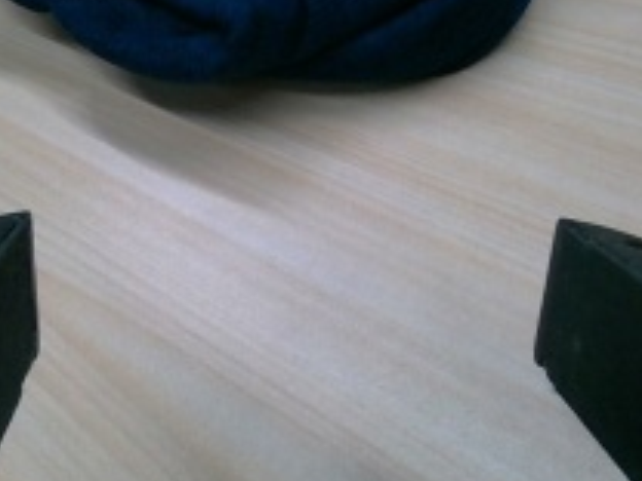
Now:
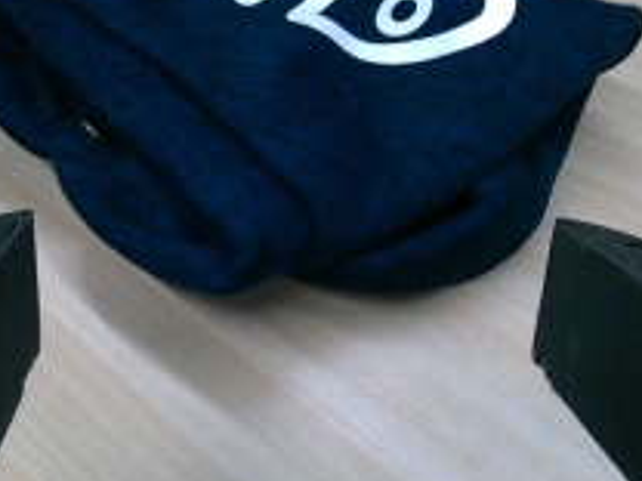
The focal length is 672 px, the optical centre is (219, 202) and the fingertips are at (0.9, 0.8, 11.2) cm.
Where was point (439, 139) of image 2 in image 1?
out of view
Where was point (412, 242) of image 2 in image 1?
[402, 17]
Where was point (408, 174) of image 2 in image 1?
out of view
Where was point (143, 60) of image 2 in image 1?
out of view
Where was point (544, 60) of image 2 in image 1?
out of view
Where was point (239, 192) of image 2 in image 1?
out of view
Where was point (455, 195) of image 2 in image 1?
out of view
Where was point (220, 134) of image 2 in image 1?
out of view
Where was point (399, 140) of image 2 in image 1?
out of view
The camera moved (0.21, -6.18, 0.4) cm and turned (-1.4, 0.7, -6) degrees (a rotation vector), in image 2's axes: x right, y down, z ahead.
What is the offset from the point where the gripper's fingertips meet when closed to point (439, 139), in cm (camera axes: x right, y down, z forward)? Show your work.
Match in image 1: out of view, so can't triangulate
Depth ≈ 19.1 cm
Right of the camera = (x − centre x) × depth / focal length = (439 − 219) × 19.1 / 672 = 6.3 cm
Down from the camera = (y − centre y) × depth / focal length = (139 − 202) × 19.1 / 672 = -1.8 cm
Offset = (right, down, depth) − fingertips = (6.3, -1.8, 19.1) − (0.9, 0.8, 11.2) = (5.4, -2.6, 7.9) cm
If I closed now, would that point be between the fingertips? no
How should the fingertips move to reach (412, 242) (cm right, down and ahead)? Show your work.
Match in image 1: (402, 17)
Lens distortion: small
Without the rotation = (402, 17) rotated by (1.4, -0.7, 6) degrees = (414, 20)
Shift in y = 20 − 242 = -222 px
Pixels from centre = 20 − 202 = -182 px
Depth = (focal length × move down − pixels from centre × move ahead) / shift = (672 × (-6.18) − (-182) × 0.4) / (-222) = (-4152.96 − (-72.8)) / (-222) = -4080.16 / (-222) = 18.4 cm
Right of the camera = (x − centre x) × depth / focal length = (412 − 219) × 18.4 / 672 = 5.3 cm
Down from the camera = (y − centre y) × depth / focal length = (242 − 202) × 18.4 / 672 = 1.1 cm
Offset = (right, down, depth) − fingertips = (5.3, 1.1, 18.4) − (0.9, 0.8, 11.2) = (4.4, 0.3, 7.2) cm
If I closed now, would that point be between the fingertips? no
